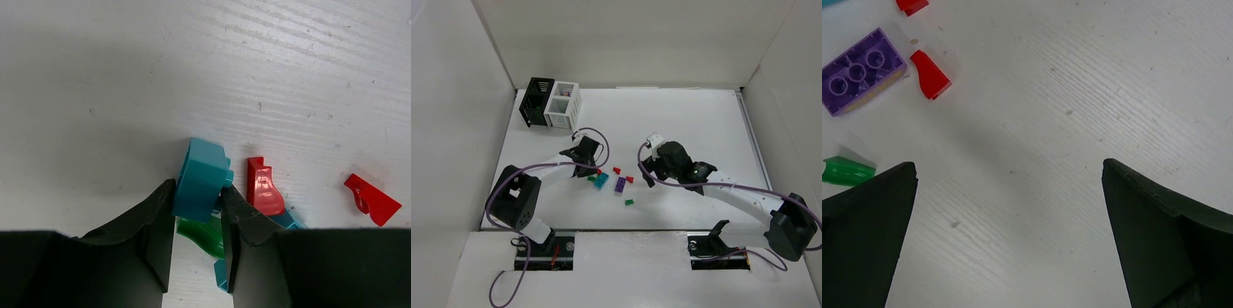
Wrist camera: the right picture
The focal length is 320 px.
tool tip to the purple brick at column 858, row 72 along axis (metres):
0.095
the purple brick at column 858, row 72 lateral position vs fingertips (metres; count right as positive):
-0.109
